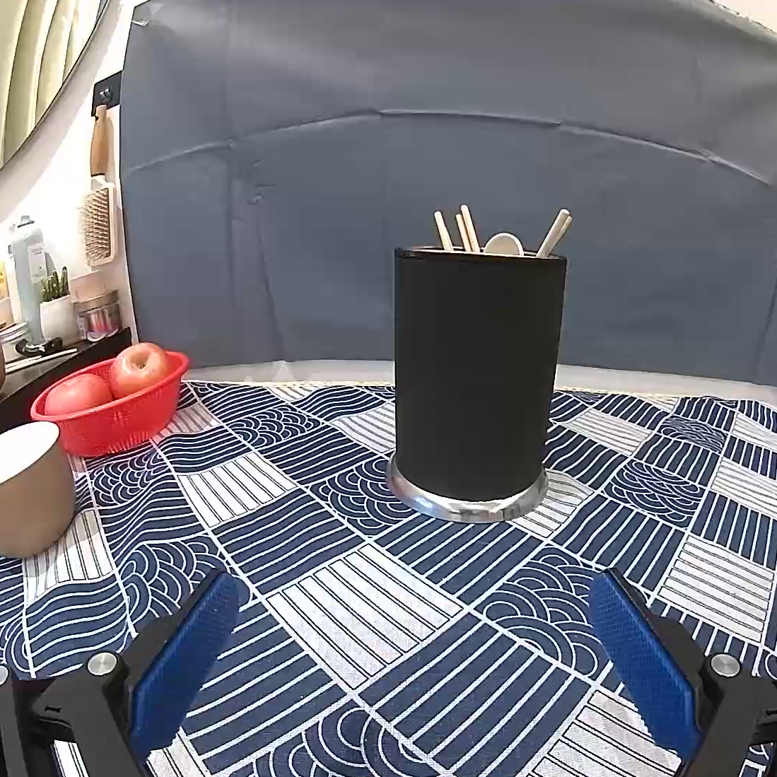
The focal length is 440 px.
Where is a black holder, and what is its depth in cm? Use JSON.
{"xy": [479, 375], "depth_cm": 23.5}
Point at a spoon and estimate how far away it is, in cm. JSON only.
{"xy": [503, 243], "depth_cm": 27.5}
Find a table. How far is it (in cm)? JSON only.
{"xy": [341, 626], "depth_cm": 19.8}
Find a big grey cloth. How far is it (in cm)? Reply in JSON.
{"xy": [483, 153], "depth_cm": 40.6}
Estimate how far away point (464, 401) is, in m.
0.24
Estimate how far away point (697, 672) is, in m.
0.06
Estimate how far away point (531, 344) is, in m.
0.23
